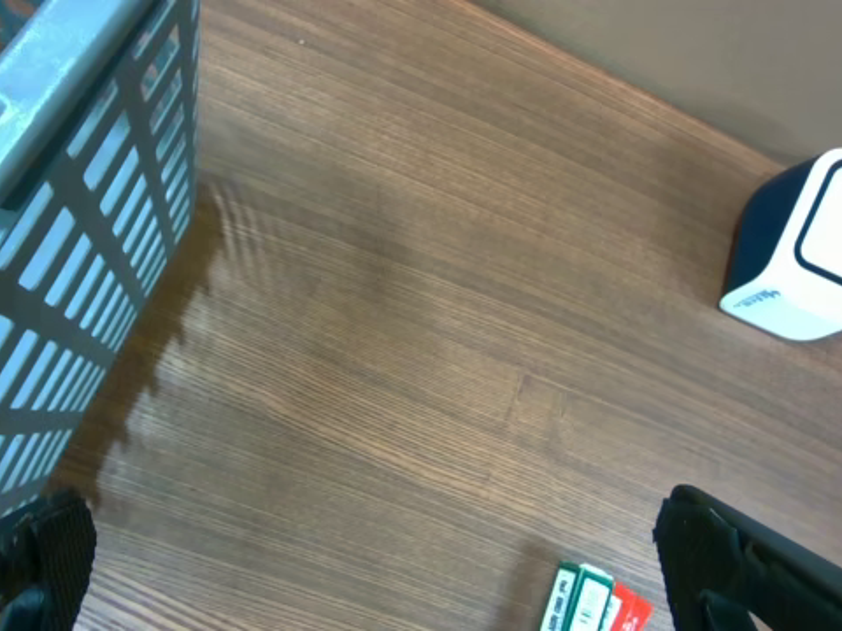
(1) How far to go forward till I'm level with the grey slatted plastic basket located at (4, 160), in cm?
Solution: The grey slatted plastic basket located at (4, 160) is 4.7 cm ahead.
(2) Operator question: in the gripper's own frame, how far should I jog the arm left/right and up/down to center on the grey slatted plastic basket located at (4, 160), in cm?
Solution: To line the gripper up with the grey slatted plastic basket located at (4, 160) in its own frame, it should move 7.5 cm to the left and 5.0 cm up.
